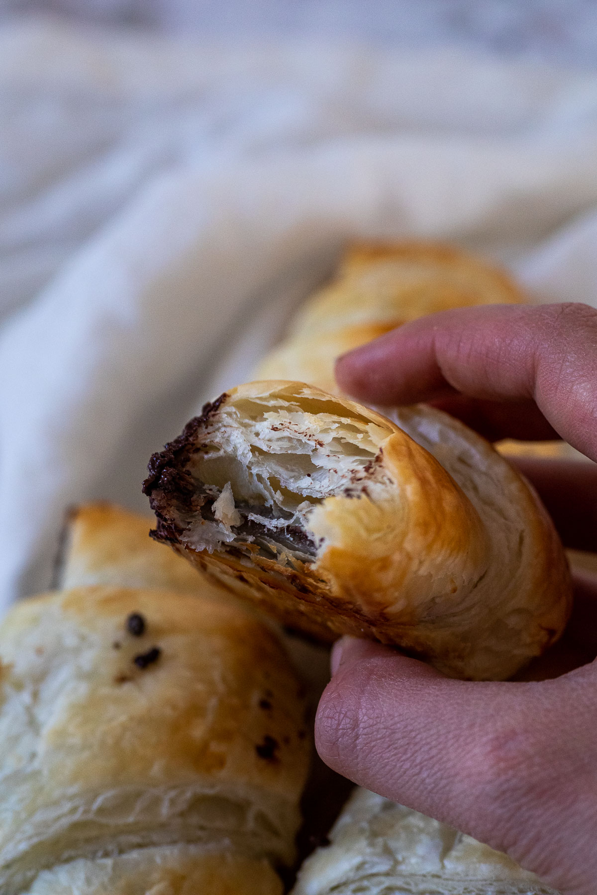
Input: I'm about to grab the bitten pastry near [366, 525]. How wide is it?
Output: 4.2 centimetres.
